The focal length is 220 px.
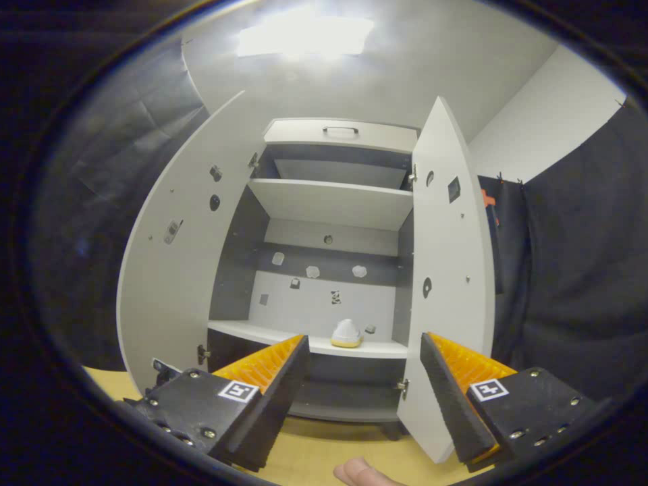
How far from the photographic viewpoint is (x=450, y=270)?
0.869ft

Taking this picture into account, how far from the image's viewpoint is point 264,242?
2.629 feet

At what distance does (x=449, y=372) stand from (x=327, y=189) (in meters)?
0.585

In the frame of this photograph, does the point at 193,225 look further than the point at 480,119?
No

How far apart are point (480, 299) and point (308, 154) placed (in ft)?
2.274

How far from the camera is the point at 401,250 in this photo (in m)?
0.683

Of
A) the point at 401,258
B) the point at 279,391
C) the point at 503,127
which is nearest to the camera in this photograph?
the point at 279,391

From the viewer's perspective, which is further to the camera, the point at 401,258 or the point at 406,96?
the point at 406,96

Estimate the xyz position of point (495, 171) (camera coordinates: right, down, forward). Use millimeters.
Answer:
(1298, -663, 1215)

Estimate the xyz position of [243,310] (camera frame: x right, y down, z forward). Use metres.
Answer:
(-0.283, 0.251, 0.672)

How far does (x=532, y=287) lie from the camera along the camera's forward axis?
69.0cm

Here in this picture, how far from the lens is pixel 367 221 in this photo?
75.3 cm

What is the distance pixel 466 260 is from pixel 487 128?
213.6 cm

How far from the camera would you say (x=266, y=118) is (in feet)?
1.910

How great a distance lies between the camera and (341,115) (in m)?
1.723

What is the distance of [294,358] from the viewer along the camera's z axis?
0.376 ft

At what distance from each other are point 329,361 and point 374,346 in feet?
0.721
